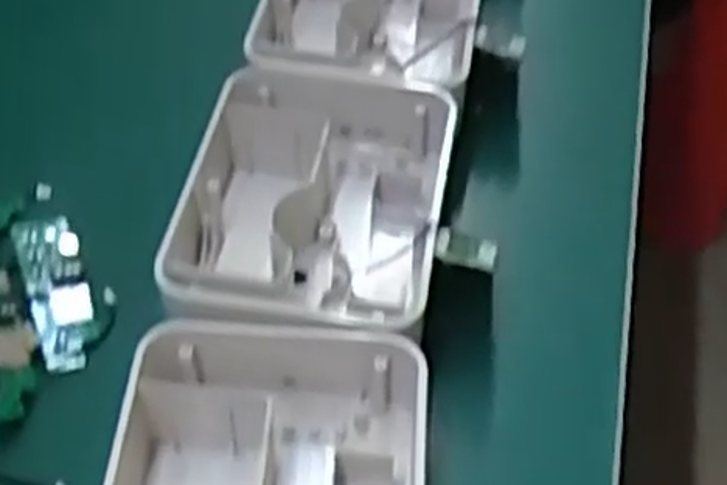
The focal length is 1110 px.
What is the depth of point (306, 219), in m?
0.419
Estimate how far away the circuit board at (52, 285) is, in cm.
44.1
